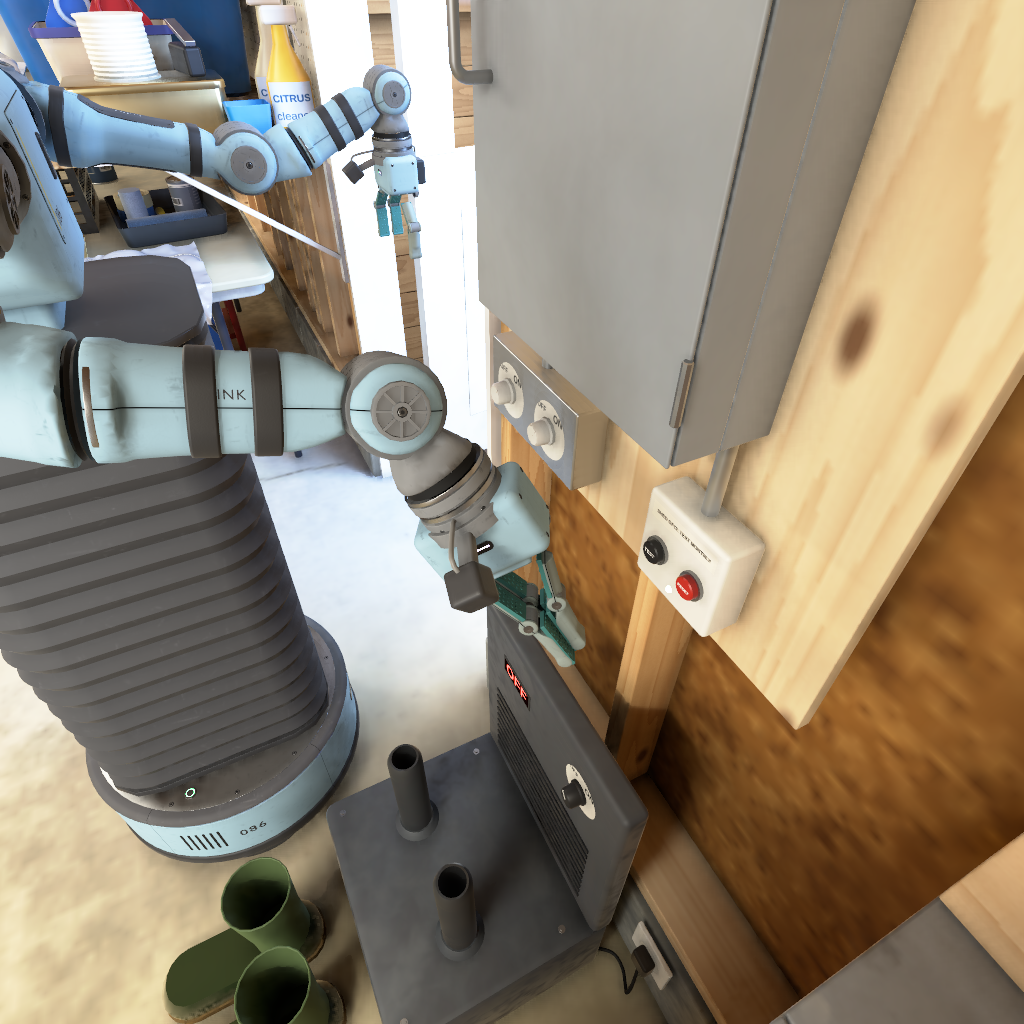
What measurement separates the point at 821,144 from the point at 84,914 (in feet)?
5.373

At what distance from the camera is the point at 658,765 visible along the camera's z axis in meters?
1.130

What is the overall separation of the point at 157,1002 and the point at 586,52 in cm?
151.6

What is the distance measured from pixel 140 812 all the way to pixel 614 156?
4.164 feet

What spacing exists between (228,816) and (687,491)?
1025 mm

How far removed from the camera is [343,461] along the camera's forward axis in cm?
228.8

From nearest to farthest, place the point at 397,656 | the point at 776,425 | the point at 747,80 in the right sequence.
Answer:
the point at 747,80, the point at 776,425, the point at 397,656

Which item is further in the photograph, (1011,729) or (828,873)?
(828,873)

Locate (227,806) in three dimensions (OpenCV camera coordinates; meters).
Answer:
(-0.510, 0.528, 1.122)

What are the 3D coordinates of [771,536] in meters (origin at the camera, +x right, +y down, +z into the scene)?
(0.221, 0.021, 0.534)

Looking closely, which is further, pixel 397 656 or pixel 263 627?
pixel 397 656

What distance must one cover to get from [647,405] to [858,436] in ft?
0.472

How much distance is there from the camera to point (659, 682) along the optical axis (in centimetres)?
95.1

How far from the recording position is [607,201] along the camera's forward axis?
43.5cm

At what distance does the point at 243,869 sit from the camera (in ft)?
3.398

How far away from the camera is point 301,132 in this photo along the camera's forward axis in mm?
921

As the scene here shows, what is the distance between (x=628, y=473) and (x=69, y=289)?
0.630 meters

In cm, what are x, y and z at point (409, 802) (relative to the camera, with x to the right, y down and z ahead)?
(-17.1, 48.4, 104.2)

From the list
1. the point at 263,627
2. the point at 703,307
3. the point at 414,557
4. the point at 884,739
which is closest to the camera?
the point at 703,307

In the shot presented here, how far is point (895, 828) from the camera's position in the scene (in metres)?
0.658

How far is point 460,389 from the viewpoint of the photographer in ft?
6.898

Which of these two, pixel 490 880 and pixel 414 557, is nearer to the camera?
pixel 490 880

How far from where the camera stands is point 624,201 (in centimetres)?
41.9
